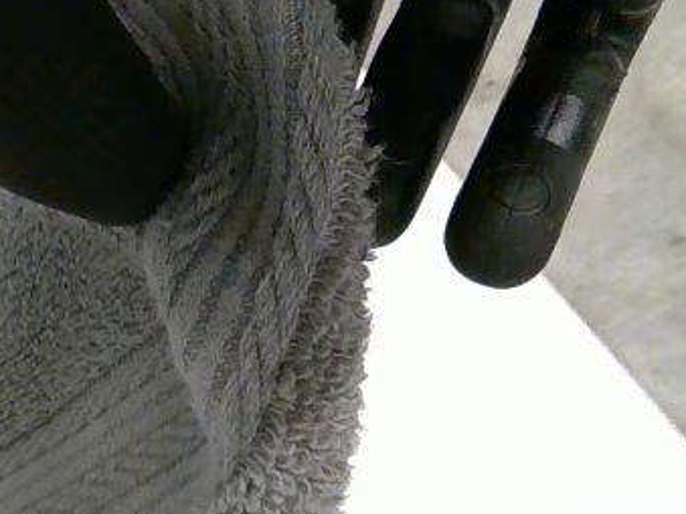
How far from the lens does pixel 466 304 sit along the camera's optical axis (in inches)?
23.99

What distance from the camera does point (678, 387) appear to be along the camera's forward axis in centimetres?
71.4

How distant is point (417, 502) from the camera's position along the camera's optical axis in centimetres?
43.5

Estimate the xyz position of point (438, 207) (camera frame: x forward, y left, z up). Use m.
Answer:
(0.671, -0.076, 0.041)

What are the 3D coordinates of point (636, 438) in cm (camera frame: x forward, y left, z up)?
(66.3, -23.1, -14.4)

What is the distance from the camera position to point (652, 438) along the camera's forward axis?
68.3 centimetres

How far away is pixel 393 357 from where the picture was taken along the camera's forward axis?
497mm

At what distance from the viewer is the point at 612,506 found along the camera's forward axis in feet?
1.883

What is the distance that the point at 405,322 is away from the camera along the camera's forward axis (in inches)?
21.01

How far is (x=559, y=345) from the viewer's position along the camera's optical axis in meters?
0.670

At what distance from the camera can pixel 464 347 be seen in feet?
1.860
